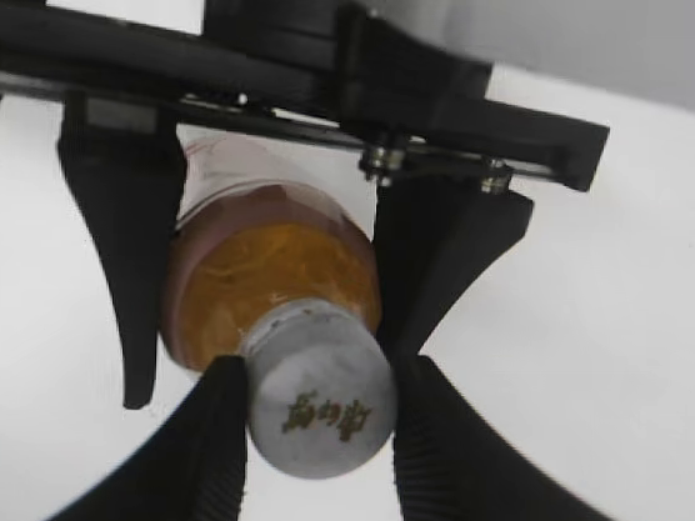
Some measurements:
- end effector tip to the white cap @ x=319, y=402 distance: 1.4 centimetres
